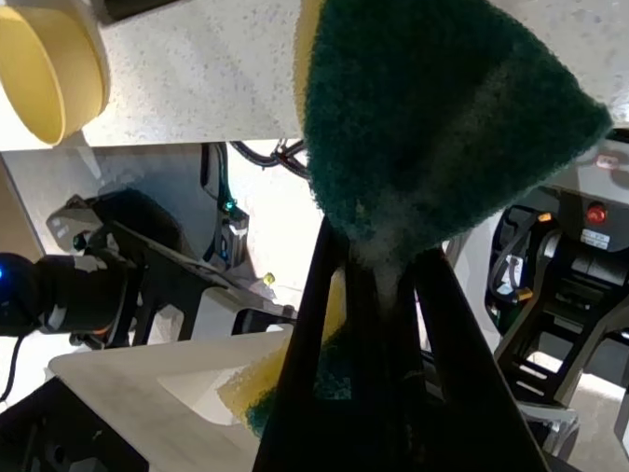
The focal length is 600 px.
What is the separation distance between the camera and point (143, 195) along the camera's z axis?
7.683 feet

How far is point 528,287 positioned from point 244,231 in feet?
3.707

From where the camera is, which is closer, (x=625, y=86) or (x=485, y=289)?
(x=625, y=86)

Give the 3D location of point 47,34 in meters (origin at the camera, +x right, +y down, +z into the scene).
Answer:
(-0.216, -0.162, 0.483)

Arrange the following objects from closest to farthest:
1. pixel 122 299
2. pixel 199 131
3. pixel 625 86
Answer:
pixel 625 86 < pixel 199 131 < pixel 122 299

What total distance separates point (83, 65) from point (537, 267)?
82.4 cm

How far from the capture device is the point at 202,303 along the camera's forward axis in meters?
0.590

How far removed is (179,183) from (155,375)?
6.070 feet

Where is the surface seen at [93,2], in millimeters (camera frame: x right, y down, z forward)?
(-182, -192, 493)

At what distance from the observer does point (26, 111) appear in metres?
0.557

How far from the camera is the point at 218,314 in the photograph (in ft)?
1.887

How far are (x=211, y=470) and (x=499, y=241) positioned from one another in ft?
2.890

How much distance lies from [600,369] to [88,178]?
7.344ft

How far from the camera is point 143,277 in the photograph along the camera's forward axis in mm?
655

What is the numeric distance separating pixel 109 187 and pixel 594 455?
207.8 centimetres

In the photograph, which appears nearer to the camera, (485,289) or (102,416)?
(102,416)

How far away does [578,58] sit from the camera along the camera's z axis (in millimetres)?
250

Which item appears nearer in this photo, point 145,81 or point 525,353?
point 145,81

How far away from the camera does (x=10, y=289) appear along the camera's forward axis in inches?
22.25

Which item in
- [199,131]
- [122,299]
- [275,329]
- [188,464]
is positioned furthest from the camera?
[122,299]

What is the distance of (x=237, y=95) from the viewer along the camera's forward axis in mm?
410

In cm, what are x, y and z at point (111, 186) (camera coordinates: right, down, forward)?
(-85.8, -20.9, 251.9)

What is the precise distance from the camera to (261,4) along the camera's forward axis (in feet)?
1.179
